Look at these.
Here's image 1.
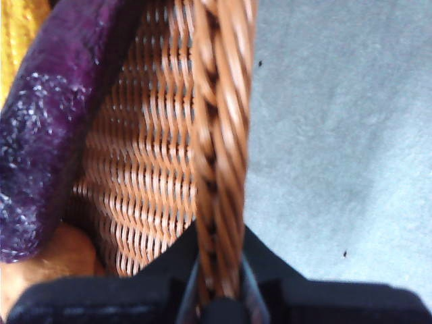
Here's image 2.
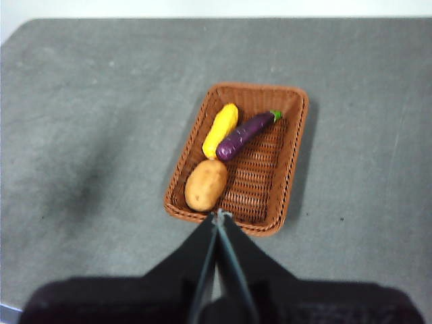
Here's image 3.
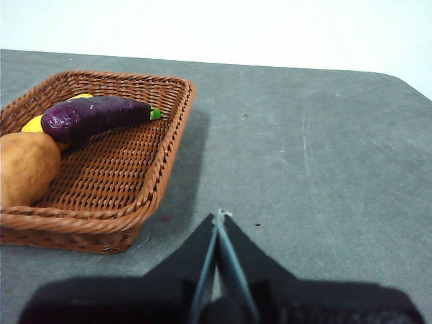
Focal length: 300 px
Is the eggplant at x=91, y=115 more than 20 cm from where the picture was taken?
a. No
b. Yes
b. Yes
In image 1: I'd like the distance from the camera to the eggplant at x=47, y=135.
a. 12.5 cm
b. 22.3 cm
a. 12.5 cm
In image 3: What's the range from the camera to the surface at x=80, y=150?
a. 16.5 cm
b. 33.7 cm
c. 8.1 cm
b. 33.7 cm
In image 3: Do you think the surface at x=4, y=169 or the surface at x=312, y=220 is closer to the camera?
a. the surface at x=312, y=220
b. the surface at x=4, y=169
b. the surface at x=4, y=169
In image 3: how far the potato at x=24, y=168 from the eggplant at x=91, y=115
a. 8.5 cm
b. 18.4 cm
a. 8.5 cm
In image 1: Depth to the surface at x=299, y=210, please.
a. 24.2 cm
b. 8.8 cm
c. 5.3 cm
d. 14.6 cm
a. 24.2 cm
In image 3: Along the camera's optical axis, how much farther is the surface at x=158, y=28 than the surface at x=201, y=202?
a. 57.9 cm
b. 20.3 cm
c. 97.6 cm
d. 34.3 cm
d. 34.3 cm
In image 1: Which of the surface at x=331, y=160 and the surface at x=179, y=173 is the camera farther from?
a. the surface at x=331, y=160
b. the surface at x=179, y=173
a. the surface at x=331, y=160
